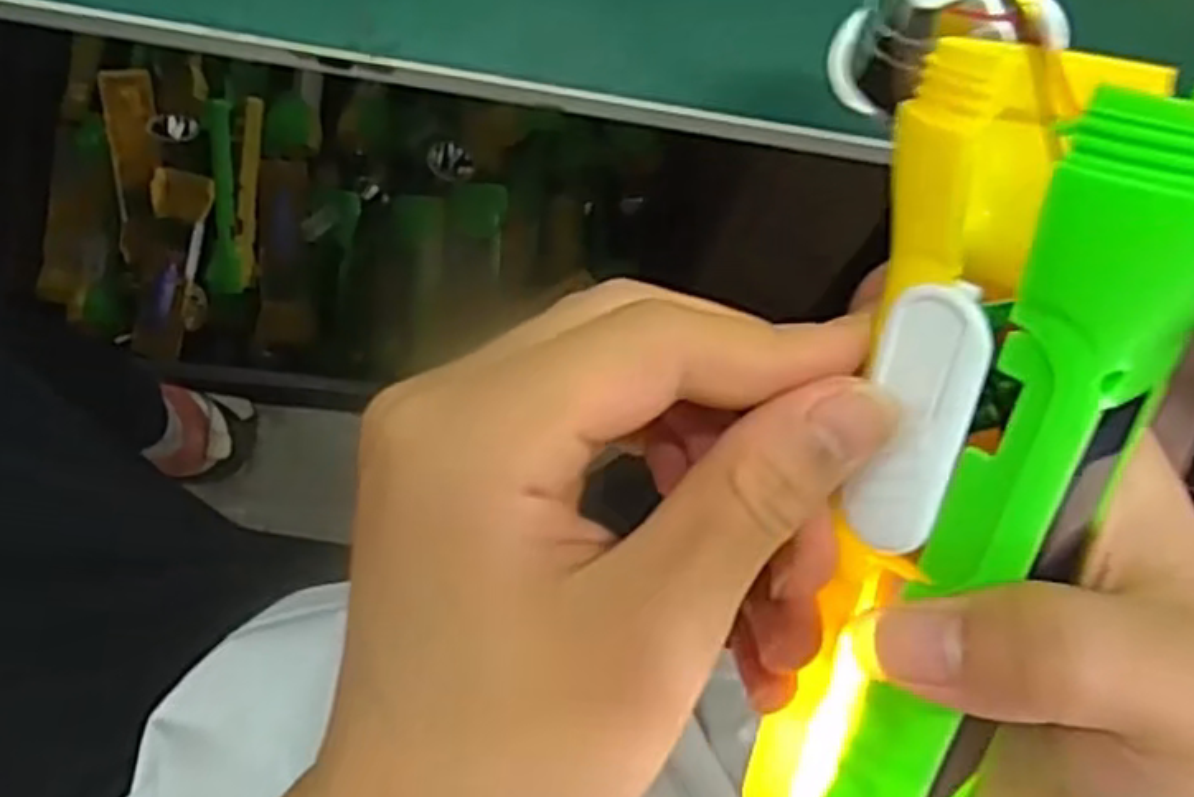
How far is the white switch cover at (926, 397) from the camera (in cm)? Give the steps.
Edges: (957, 282), (869, 548)
True span ~ 4.7 cm
Span in the image = sqrt((957 - 869)**2 + (548 - 282)**2) = 280 px
Focal length ~ 1040 px
Distance = focal length * true span / span in the image = 1040 * 4.7 / 280 = 17.5 cm
